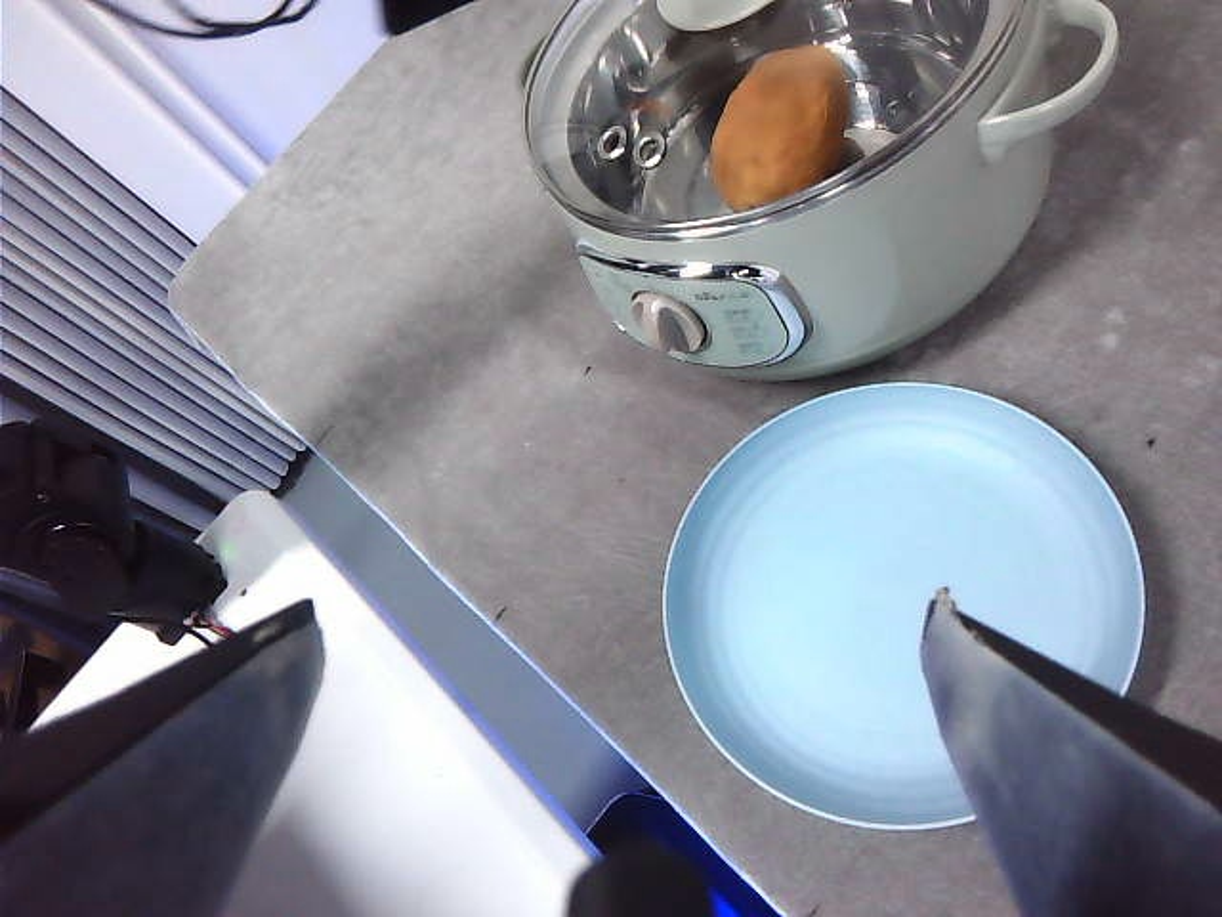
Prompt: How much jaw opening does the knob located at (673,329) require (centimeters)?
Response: 3.9cm

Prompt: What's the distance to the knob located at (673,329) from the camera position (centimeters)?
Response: The camera is 41.3cm from the knob located at (673,329).

